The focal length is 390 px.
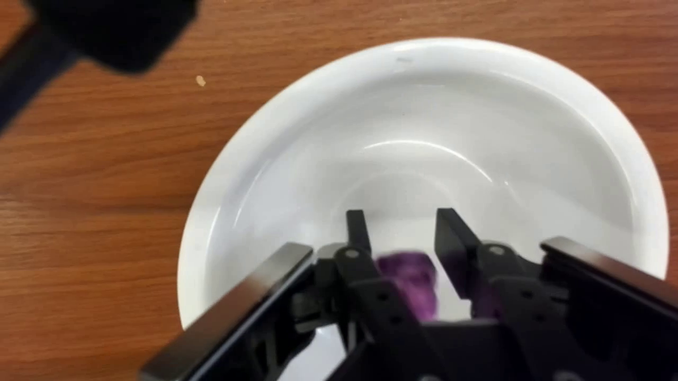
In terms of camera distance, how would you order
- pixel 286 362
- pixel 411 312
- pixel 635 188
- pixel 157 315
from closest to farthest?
pixel 411 312 → pixel 286 362 → pixel 635 188 → pixel 157 315

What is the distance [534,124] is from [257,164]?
122mm

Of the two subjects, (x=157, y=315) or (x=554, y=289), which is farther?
(x=157, y=315)

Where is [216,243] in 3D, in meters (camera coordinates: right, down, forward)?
(-0.052, 0.022, 0.166)

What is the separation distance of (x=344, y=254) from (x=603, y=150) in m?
0.111

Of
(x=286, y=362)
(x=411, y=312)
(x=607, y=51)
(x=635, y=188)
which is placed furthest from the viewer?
(x=607, y=51)

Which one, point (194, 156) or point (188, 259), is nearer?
point (188, 259)

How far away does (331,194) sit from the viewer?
0.209m

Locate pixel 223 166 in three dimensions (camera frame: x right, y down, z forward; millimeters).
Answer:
(-46, -10, 156)

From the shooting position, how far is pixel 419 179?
0.692ft

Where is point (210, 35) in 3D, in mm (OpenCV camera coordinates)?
(-63, -77, 191)

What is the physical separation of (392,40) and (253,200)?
10.6 centimetres

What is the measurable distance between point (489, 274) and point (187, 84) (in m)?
0.168

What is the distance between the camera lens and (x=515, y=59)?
14.3 cm

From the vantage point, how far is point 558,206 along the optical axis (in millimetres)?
184

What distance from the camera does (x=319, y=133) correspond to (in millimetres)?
189

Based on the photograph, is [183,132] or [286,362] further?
[183,132]

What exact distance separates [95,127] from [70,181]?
0.035 m

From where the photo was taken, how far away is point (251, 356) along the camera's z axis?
0.087 meters

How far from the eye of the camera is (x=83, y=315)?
23.5 cm

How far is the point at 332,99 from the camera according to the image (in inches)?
6.09

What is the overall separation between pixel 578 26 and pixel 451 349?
188mm

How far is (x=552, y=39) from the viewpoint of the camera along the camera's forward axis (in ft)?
0.652
